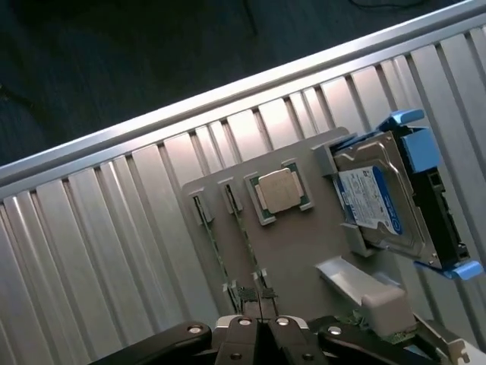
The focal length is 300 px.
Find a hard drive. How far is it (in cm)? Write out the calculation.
Pixel: (396, 201)
Edge pixels: (370, 137), (416, 261)
Size in the image = sqrt((416 - 370)**2 + (261 - 137)**2) = 132 px
Actual size ~ 10.1 cm
Depth = focal length * actual size / size in the image = 300 * 10.1 / 132 = 23.0 cm
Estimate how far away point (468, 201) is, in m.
0.363
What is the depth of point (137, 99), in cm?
119.9
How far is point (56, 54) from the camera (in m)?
1.200
